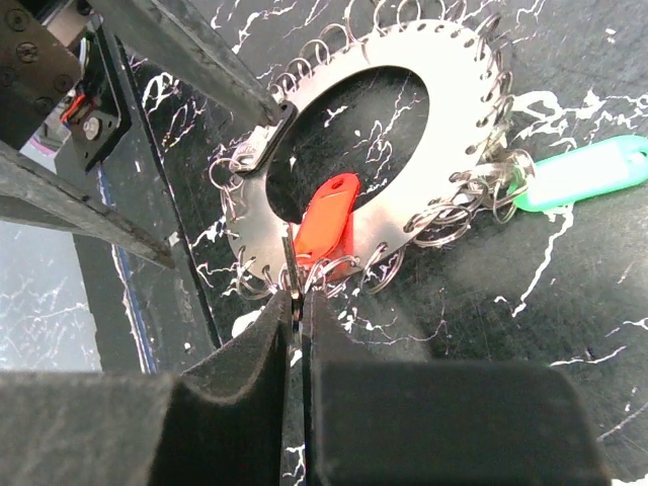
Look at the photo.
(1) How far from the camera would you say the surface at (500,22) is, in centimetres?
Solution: about 19.0 centimetres
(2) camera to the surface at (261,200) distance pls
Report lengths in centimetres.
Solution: about 22.0 centimetres
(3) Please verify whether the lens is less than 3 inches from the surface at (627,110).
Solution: nope
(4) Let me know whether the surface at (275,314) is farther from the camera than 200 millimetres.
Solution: nope
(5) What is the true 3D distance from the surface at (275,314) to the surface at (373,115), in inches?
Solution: about 5.5 inches
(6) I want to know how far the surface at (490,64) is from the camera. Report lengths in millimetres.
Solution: about 159 millimetres
